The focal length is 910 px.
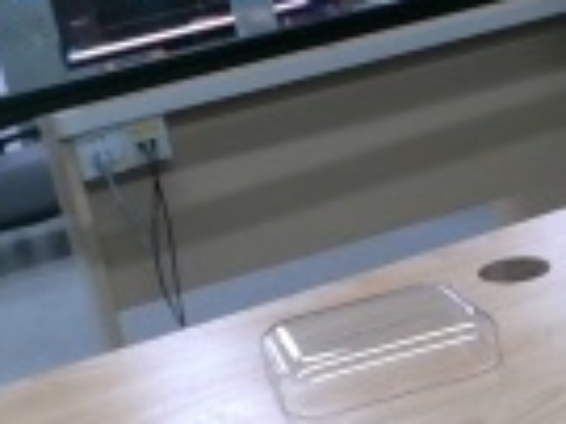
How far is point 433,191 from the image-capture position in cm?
159.6

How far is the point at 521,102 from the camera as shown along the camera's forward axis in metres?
1.610

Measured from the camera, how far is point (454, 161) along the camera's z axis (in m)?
1.596

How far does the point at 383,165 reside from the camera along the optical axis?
156.2 cm

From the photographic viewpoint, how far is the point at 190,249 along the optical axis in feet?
4.936

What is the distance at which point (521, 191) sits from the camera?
1646 millimetres

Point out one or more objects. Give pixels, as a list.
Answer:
- lid [379, 346]
